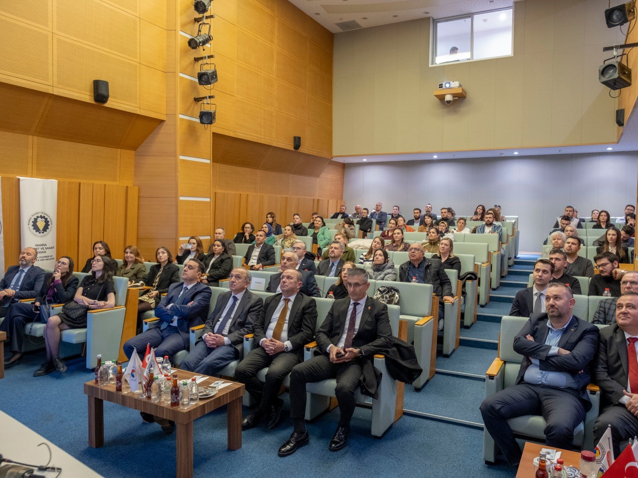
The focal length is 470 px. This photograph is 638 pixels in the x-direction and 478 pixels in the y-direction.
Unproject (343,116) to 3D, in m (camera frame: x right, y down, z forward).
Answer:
(0.61, -3.02, 11.57)

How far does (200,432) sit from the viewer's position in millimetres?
3223

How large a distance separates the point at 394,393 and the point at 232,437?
3.71 feet

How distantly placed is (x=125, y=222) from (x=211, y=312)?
4.01m

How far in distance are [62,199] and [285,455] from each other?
5.33m

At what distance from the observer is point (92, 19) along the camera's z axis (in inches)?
252

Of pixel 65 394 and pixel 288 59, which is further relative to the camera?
pixel 288 59

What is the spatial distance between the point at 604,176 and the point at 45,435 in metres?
11.4

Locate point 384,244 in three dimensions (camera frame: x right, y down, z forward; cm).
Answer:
(81, 6, 578)

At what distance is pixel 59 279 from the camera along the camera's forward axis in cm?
499

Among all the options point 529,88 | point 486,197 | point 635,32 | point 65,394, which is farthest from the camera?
point 486,197

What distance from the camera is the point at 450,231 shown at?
781 cm

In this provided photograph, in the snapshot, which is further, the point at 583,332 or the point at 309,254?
the point at 309,254

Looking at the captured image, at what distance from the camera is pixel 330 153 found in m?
11.7

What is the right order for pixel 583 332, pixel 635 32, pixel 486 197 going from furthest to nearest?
1. pixel 486 197
2. pixel 635 32
3. pixel 583 332

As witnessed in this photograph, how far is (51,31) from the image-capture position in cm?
596

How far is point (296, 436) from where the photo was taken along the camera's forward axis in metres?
2.99

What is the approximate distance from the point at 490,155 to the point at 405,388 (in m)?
8.61

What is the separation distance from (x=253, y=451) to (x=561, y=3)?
10407 mm

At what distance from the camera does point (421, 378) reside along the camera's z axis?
3879mm

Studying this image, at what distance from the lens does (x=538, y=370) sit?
271 centimetres

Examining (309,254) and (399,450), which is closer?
(399,450)

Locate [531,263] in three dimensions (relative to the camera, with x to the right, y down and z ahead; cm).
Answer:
(384, 45, 840)
